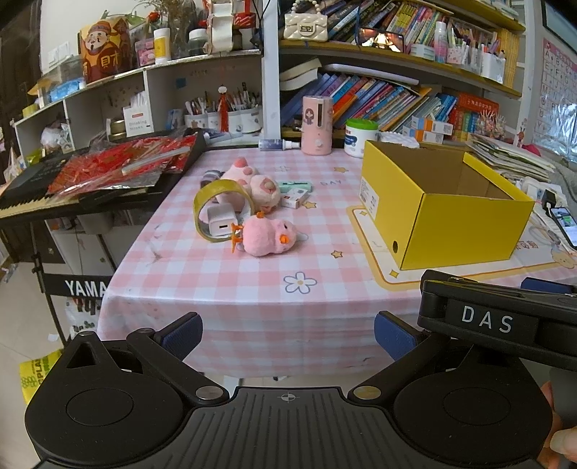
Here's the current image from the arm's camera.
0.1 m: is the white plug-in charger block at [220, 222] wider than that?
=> No.
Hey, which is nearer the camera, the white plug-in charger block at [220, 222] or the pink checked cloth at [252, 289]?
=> pink checked cloth
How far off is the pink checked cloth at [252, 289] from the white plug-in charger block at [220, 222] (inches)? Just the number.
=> 4.9
